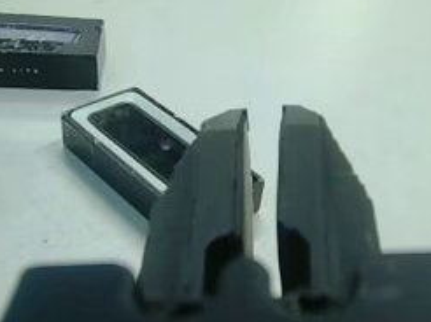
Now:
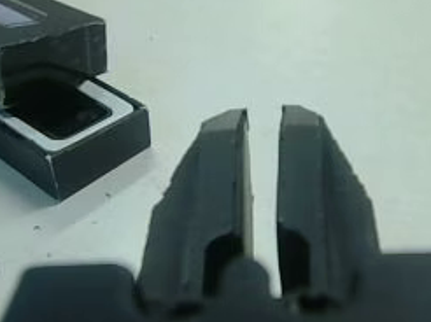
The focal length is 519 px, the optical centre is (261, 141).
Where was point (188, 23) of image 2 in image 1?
[281, 91]
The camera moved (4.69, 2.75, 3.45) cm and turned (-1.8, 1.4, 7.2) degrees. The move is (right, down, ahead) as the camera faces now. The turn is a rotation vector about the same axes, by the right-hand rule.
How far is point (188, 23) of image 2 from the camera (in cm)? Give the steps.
Same point in image 1: (281, 91)
Lens distortion: small
Corrected for the turn = (281, 91) rotated by (1.8, -1.4, -7.2) degrees = (261, 73)
Shift in x = 261 − 188 = 73 px
Pixels from centre = 261 − 261 = 0 px
Depth = (focal length × move right − pixels from centre × move ahead) / shift = (519 × 4.69 − 0 × 3.45) / 73 = (2434.11 − 0) / 73 = 2434.11 / 73 = 33.3 cm
